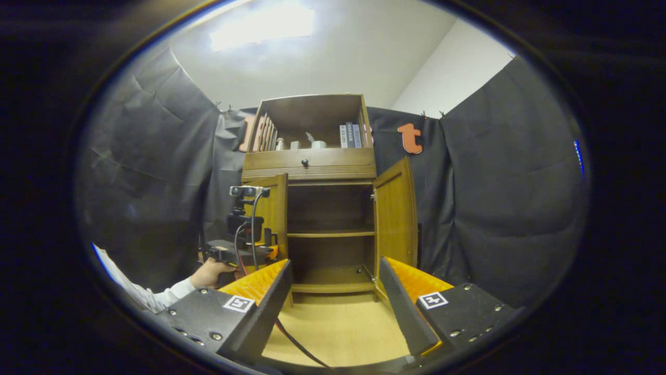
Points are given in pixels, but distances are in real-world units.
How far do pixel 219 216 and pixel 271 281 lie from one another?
0.941 m

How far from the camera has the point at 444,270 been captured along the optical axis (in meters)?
0.909

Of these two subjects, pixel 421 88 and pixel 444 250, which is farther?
pixel 421 88

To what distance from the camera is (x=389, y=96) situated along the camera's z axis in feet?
7.565

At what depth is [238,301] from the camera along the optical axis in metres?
0.061

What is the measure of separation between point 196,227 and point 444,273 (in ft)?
5.538

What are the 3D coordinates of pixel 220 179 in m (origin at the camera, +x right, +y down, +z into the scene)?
(-0.684, -0.078, 0.845)

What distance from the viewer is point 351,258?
36.77 inches

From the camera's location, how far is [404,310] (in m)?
0.071

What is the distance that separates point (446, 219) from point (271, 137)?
1.342 m

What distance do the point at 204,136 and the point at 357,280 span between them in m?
1.270

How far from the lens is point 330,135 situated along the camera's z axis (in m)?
1.068

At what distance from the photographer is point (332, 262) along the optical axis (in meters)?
0.928

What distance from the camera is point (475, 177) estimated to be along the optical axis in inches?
31.93

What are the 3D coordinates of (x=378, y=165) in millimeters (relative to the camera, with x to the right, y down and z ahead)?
(307, -199, 1112)

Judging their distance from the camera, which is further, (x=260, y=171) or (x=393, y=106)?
(x=393, y=106)

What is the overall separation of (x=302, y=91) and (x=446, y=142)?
2141 millimetres

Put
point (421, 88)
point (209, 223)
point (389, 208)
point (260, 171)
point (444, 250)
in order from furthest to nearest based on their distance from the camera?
point (421, 88)
point (444, 250)
point (209, 223)
point (260, 171)
point (389, 208)

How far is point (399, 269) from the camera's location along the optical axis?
120 mm

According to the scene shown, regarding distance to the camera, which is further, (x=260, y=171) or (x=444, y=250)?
(x=444, y=250)

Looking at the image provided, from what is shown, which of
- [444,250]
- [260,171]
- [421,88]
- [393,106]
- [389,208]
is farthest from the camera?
[393,106]

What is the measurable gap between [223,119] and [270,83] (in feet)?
4.628

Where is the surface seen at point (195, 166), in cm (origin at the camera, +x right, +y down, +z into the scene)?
(-77.5, -15.5, 69.3)
